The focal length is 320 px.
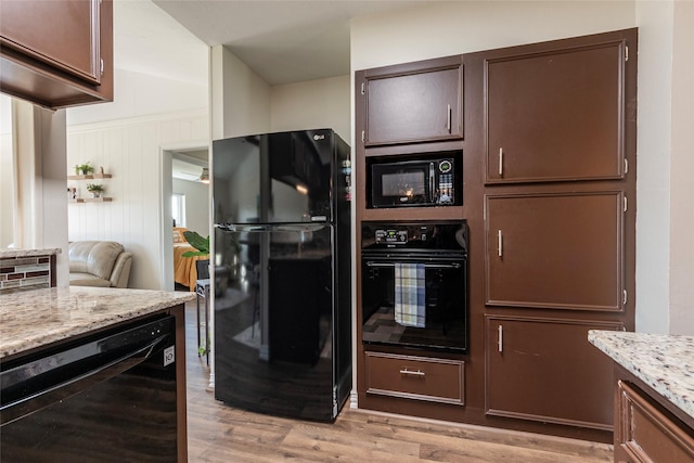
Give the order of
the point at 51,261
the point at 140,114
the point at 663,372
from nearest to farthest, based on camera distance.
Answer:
1. the point at 663,372
2. the point at 51,261
3. the point at 140,114

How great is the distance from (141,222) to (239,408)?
3.21m

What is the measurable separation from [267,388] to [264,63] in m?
2.49

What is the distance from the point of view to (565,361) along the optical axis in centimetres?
175

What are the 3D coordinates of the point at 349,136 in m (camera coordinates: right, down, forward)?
(0.02, -0.87, 2.89)

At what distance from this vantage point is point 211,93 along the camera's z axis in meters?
2.36

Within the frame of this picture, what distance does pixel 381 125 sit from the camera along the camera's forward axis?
80.1 inches

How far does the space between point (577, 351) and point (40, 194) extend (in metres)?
2.73

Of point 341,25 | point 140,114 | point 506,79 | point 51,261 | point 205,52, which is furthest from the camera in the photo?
point 140,114

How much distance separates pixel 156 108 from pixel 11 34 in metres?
3.73

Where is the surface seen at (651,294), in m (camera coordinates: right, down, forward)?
(1.45, 0.30, 1.52)

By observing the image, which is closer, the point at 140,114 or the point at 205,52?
the point at 205,52

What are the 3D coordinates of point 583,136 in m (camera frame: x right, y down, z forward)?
(1.28, -0.52, 1.72)

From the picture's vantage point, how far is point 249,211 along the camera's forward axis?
207 cm

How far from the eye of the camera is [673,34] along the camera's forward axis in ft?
4.42

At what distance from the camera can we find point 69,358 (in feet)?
2.60

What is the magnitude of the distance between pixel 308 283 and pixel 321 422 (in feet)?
2.82

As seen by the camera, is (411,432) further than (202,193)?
No

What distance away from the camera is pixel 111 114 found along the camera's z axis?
436cm

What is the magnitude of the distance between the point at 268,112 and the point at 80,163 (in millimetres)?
3458

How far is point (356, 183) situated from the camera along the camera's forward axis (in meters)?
2.09

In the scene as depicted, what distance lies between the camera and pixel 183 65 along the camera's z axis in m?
3.38

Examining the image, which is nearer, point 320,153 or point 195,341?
point 320,153
